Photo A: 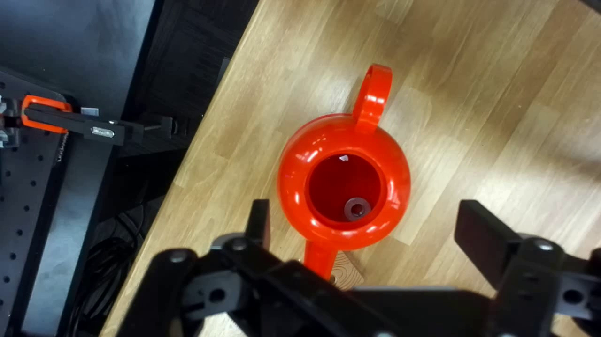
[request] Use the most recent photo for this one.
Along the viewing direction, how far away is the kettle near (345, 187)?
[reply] approximately 308 mm
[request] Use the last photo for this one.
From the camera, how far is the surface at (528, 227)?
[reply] approximately 312 mm
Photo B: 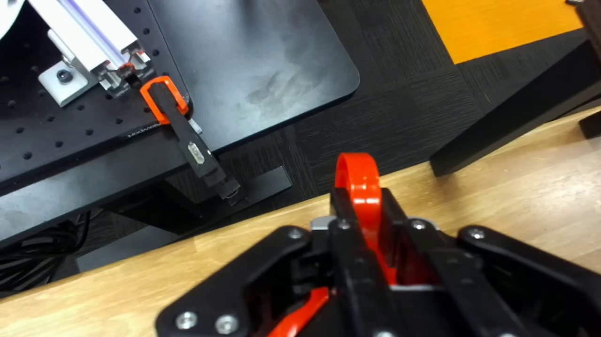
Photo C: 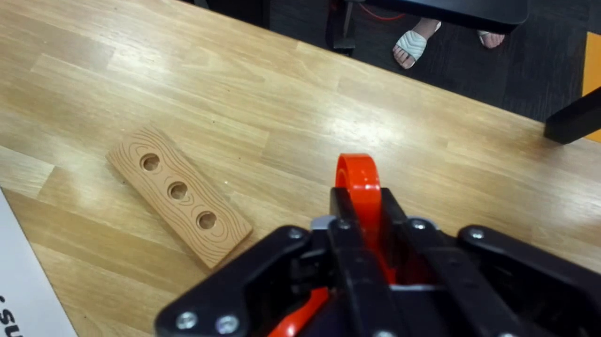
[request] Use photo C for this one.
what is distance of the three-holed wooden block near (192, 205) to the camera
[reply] approximately 234 mm
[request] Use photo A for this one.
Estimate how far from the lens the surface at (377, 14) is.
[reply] approximately 297 mm
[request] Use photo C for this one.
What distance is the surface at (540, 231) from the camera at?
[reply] approximately 261 mm
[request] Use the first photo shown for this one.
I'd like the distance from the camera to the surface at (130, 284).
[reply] approximately 345 mm
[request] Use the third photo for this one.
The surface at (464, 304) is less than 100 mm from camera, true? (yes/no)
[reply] yes
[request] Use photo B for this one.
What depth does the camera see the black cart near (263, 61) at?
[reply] approximately 330 mm
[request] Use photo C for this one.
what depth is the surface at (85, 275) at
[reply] approximately 221 mm
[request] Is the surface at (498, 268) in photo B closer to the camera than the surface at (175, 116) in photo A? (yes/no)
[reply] yes
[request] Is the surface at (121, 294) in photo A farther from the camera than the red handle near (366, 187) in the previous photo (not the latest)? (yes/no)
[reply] yes
